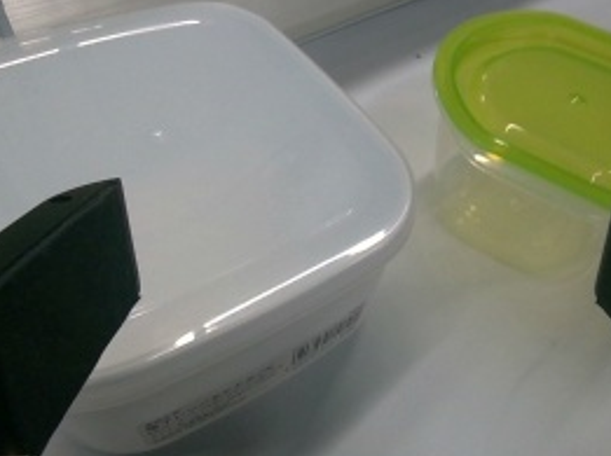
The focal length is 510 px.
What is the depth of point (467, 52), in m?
0.190
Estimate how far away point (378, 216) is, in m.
0.130
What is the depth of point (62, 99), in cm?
14.7
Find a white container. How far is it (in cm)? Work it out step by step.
Pixel: (172, 99)
Edges: (38, 38), (294, 372)
Apparent size = sqrt((294 - 38)^2 + (372 - 38)^2) = 421 px
True size ≈ 13.1 cm
Depth = focal length * true size / apparent size = 510 * 13.1 / 421 = 15.9 cm
